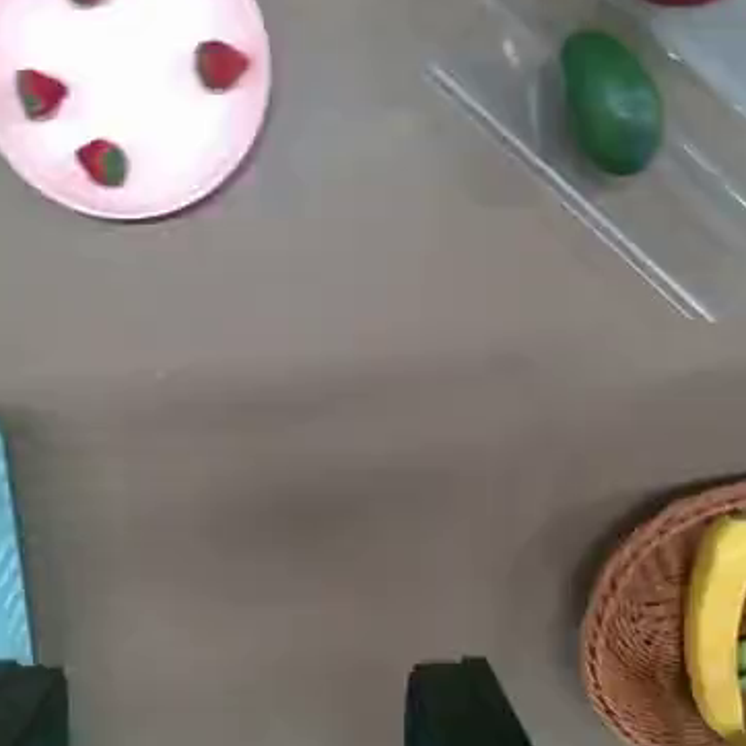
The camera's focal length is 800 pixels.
Is the green fruit at pixel x=615, y=108 too wide for fingers limited to a 30 mm opening? Return JSON.
=> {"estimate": true}
Move the green fruit at pixel x=615, y=108, not the camera: which way, horizontally, gets it centred in the image? Return JSON.
=> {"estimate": "left"}
